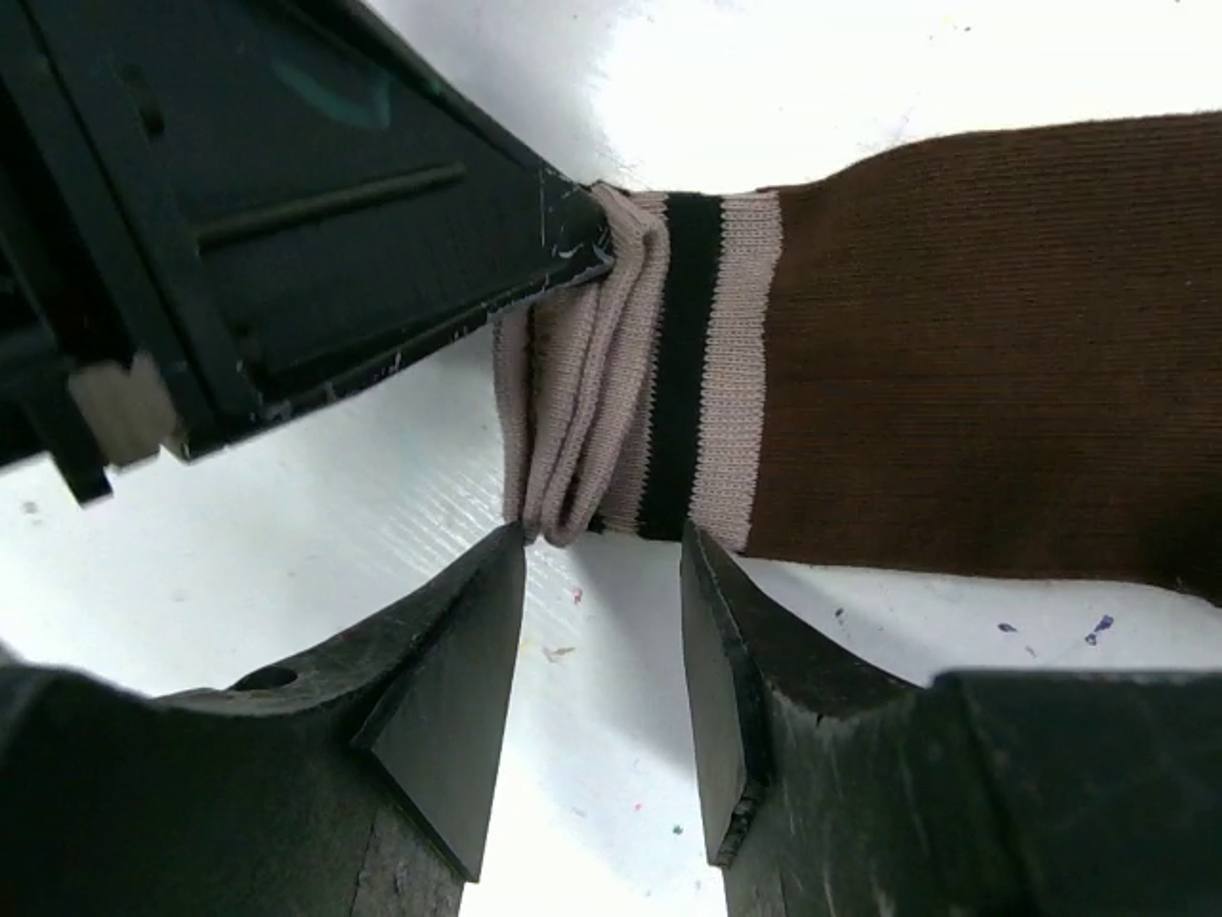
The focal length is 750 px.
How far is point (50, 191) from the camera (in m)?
0.072
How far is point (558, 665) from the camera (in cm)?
17.1
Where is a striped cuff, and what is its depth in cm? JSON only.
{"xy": [655, 400], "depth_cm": 15.0}
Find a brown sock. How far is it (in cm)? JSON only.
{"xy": [940, 354], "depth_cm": 13.5}
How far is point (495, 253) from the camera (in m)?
0.124
